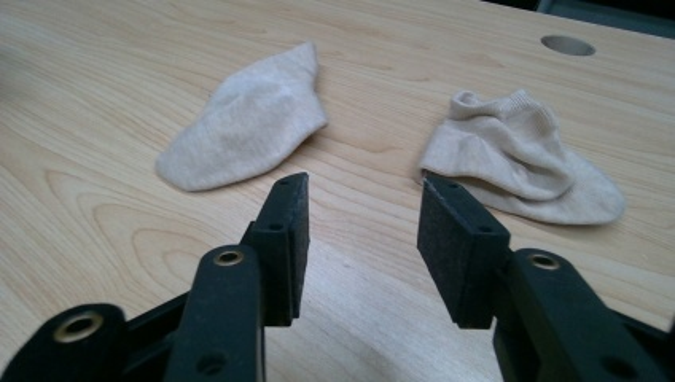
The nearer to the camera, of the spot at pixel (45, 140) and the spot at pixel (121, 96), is the spot at pixel (45, 140).
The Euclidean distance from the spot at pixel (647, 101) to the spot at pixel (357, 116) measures 0.232 metres.
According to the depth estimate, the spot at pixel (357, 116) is 0.236 metres from the camera.
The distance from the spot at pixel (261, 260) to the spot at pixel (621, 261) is 0.173 metres.
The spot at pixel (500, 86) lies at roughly 0.276 metres from the camera.
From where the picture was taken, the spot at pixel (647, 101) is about 0.269 metres away.
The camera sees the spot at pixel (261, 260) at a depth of 0.074 metres.
